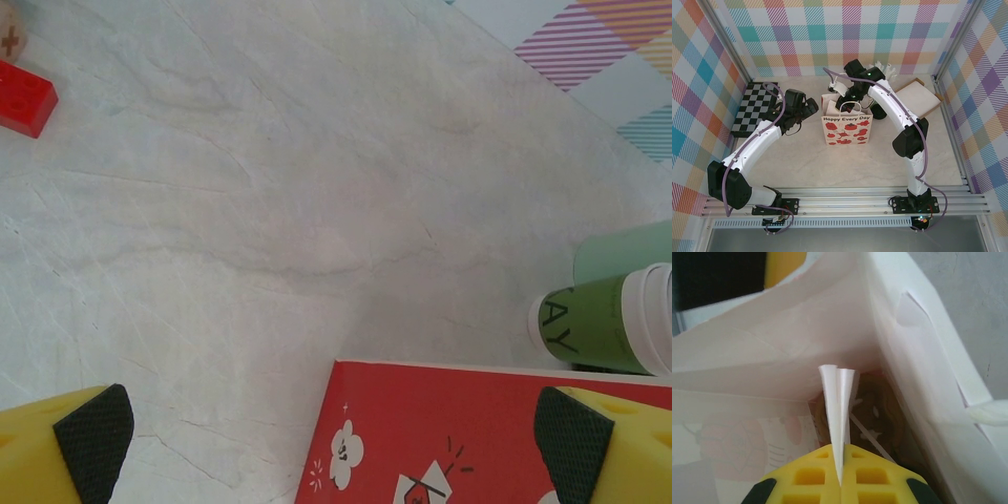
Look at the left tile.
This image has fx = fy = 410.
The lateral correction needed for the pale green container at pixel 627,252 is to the right.
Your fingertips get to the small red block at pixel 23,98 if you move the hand 181 mm left, 49 mm up and 188 mm forward.
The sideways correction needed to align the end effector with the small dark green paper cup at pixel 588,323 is 208 mm right.
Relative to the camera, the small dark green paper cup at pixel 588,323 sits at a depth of 329 mm.
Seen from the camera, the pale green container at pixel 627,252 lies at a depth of 388 mm.
